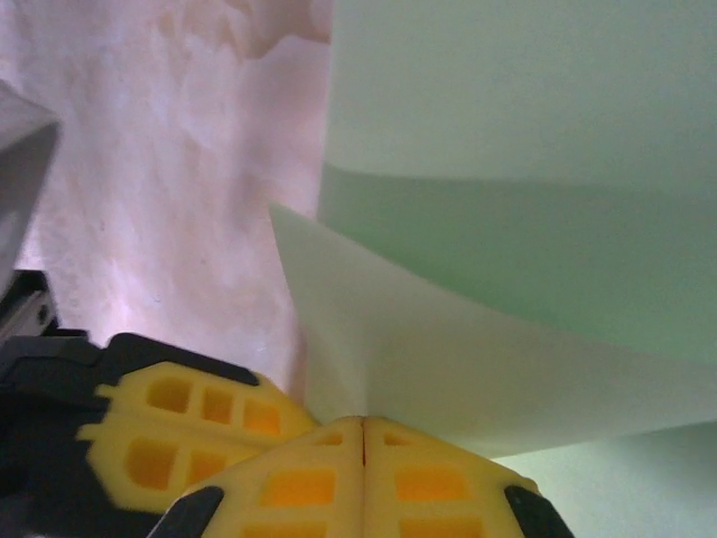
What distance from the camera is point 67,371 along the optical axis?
96 mm

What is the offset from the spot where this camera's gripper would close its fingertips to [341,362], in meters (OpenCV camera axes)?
(-0.005, -0.014, 0.013)

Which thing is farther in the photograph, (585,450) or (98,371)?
(98,371)

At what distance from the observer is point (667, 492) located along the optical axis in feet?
0.220

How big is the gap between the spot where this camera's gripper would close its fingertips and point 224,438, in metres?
0.033

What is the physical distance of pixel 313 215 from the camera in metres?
0.108

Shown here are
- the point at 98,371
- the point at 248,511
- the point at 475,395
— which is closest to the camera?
the point at 248,511

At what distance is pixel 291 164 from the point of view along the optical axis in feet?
0.358

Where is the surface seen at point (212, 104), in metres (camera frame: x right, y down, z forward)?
(-0.042, -0.049, 0.127)

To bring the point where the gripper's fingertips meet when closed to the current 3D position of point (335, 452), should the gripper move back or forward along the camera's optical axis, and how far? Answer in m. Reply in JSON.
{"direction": "back", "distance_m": 0.019}

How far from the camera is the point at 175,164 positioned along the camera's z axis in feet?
0.488

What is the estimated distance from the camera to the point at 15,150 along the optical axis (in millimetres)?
70

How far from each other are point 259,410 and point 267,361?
0.072ft

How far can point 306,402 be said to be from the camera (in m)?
0.123

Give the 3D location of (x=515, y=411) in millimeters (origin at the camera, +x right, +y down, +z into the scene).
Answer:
(27, 24, 75)

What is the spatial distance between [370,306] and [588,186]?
4.8cm

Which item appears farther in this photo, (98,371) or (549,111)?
(98,371)

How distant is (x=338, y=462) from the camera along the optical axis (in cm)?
7.1

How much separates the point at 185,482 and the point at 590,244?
8.8 centimetres

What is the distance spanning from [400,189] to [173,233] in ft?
0.344

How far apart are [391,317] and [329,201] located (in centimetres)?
3.2

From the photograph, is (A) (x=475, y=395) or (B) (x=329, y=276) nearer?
(A) (x=475, y=395)

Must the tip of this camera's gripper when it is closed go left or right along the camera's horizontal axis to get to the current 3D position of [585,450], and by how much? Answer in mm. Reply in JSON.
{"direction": "right", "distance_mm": 38}

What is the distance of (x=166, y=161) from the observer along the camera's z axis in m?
0.153

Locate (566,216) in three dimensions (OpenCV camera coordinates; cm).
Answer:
(3.2, -0.9, 6.9)

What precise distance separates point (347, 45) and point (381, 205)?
33 millimetres

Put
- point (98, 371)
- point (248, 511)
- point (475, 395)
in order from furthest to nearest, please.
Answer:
point (98, 371) > point (475, 395) > point (248, 511)
